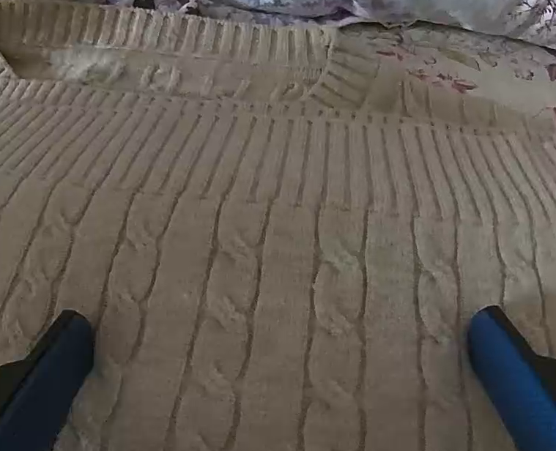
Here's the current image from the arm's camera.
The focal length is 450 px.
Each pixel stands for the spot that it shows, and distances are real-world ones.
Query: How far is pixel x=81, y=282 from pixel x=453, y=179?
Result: 0.12m
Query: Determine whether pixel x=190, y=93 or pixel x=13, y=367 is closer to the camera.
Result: pixel x=13, y=367
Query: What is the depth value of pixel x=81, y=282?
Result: 0.11m
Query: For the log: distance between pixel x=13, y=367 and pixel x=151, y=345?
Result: 0.03m
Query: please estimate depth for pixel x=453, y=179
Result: 0.14m
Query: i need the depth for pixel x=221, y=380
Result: 0.10m
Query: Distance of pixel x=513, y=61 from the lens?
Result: 0.22m
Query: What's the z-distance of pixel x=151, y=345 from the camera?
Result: 0.10m
